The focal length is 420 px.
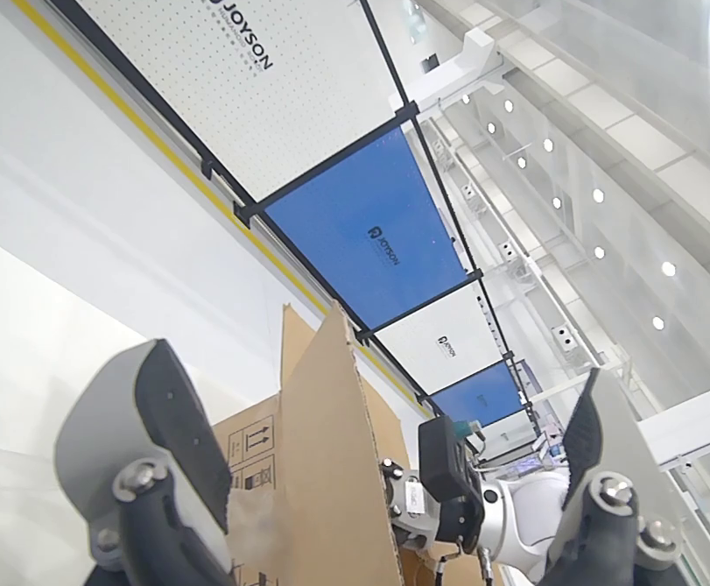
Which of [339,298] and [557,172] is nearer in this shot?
[339,298]

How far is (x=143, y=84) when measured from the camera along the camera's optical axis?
205.0 centimetres

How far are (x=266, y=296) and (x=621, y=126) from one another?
301.87 inches

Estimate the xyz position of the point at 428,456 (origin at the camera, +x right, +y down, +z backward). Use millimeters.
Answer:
(61, 135, -329)

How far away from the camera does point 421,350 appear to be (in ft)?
12.51

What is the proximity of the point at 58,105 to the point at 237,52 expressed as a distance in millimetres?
815

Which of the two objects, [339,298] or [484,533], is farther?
[339,298]

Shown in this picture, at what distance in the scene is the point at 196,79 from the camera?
6.832 ft

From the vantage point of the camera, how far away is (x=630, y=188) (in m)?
7.49

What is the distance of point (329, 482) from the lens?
229 mm

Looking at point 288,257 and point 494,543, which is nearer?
point 494,543

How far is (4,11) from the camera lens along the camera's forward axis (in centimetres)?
154.6

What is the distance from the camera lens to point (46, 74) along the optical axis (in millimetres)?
1597

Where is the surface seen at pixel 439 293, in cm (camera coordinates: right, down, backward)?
(68.1, 0.2, -334.4)

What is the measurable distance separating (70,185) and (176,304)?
0.49 m

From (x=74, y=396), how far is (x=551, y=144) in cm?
999.1

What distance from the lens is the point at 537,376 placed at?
25.899 ft

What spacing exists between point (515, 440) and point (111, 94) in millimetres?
6151

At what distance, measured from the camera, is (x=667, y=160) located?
21.955 feet

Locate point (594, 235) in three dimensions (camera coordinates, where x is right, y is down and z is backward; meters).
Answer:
(5.019, -1.224, -8.646)

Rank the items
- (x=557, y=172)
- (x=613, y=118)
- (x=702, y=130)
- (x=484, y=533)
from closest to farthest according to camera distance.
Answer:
(x=484, y=533) < (x=702, y=130) < (x=613, y=118) < (x=557, y=172)

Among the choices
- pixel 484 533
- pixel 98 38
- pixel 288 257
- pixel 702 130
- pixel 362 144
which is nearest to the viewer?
pixel 484 533

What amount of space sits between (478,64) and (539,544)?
9604 millimetres
